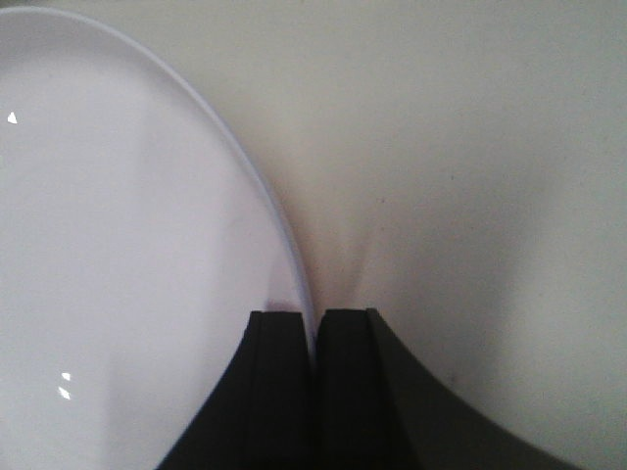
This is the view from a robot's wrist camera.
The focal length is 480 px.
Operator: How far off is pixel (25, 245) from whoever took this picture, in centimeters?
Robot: 17.8 cm.
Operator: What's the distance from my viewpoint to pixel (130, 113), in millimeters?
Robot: 156 mm.
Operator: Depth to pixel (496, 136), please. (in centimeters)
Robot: 15.0 cm.
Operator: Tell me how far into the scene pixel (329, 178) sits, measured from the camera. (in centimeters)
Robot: 16.9 cm.
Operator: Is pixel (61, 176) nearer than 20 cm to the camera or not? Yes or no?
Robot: Yes.
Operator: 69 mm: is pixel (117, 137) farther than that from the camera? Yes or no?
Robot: Yes.
